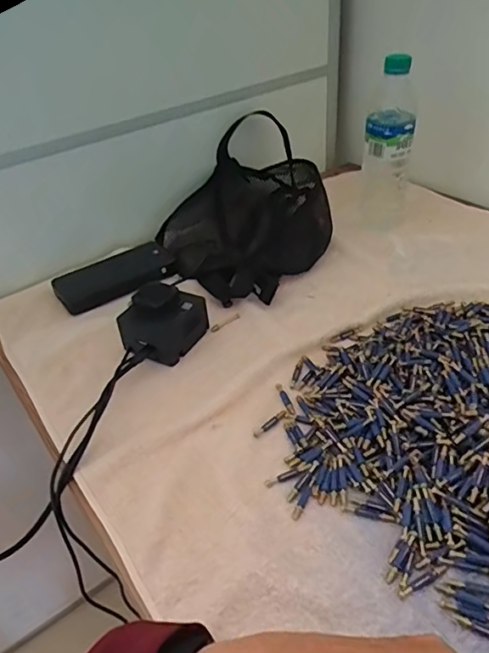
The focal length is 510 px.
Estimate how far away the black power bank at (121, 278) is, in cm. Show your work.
Endpoints: (58, 299), (170, 256)
Actual span ≈ 16.0 cm
Span in the image = √((170 − 58)² + (299 − 256)²) = 120 px
Depth = focal length × actual span ÷ span in the image = 510 × 16.0 ÷ 120 = 68.0 cm
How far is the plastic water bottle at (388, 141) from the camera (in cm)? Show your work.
Endpoints: (401, 52), (376, 228)
Actual span ≈ 23.7 cm
Span in the image = √((401 − 376)² + (228 − 52)²) = 178 px
Depth = focal length × actual span ÷ span in the image = 510 × 23.7 ÷ 178 = 67.9 cm
